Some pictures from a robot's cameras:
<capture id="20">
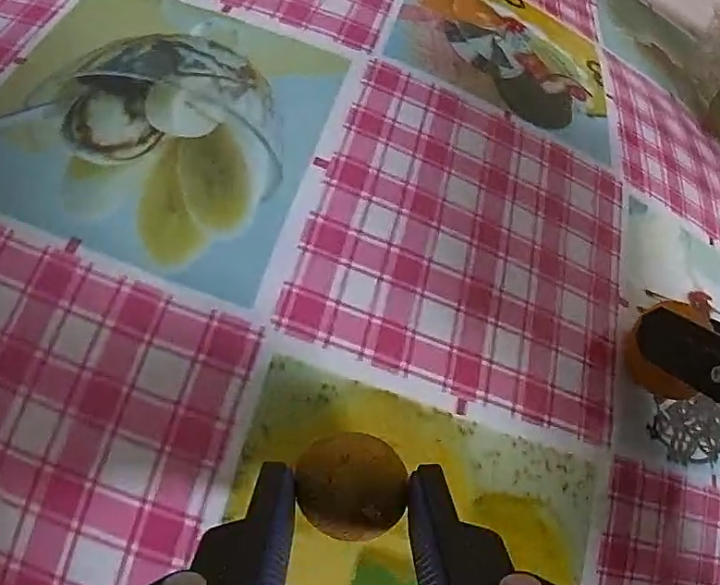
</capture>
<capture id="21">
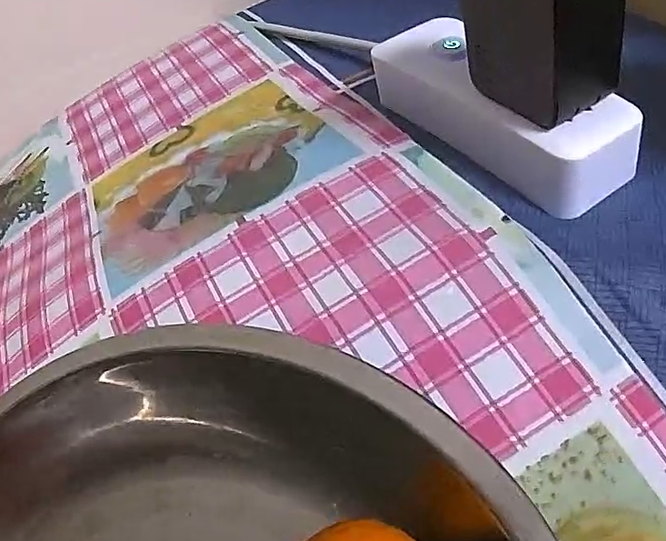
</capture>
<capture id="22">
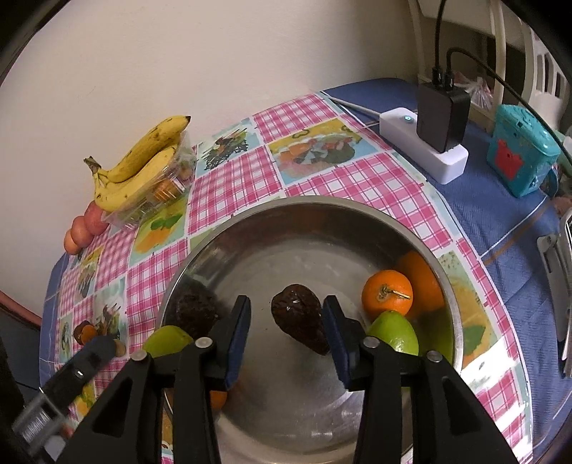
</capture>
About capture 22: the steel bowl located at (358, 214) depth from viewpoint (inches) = 6
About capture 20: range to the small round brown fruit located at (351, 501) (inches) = 4
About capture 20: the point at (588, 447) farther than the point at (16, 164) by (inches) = 1
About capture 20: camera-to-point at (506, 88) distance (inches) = 9
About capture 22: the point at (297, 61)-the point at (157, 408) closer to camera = point at (157, 408)
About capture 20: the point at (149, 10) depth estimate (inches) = 7
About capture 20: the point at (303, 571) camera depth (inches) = 5
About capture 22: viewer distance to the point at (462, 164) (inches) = 6
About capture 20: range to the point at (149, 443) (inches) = 5
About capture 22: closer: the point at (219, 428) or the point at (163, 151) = point at (219, 428)
